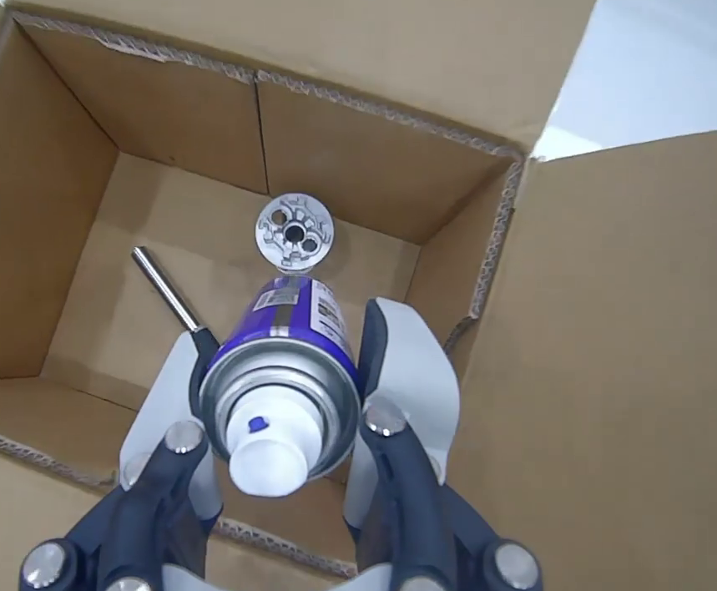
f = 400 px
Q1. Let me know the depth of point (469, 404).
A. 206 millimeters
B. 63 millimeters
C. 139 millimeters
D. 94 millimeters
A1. A

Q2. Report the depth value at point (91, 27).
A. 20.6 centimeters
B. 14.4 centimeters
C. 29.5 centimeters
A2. A

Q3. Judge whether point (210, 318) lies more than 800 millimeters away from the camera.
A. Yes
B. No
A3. B

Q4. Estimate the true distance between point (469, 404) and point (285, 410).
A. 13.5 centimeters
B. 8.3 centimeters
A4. A

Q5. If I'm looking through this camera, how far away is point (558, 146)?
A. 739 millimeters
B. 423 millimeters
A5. B

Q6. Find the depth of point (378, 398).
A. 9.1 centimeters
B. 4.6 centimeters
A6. A

